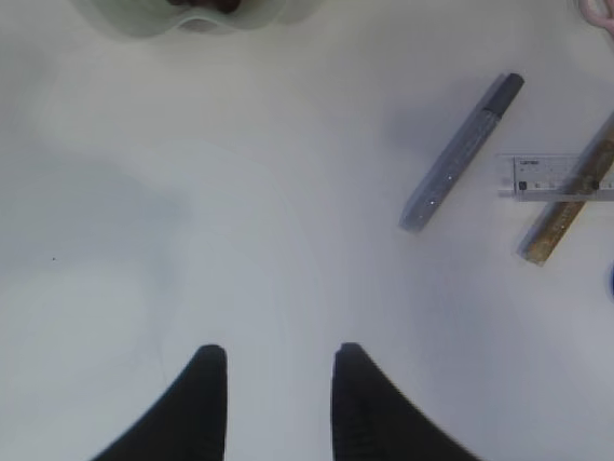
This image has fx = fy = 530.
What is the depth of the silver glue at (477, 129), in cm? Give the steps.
Physical span ≈ 12.9 cm
Endpoints: (405, 229), (517, 75)
Apparent span = √((517 - 405)² + (229 - 75)²) = 190 px
Distance = focal length · physical span / apparent span = 530 · 12.9 / 190 = 36.0 cm
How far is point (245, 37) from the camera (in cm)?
36.4
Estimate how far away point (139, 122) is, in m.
0.353
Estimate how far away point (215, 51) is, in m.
0.361
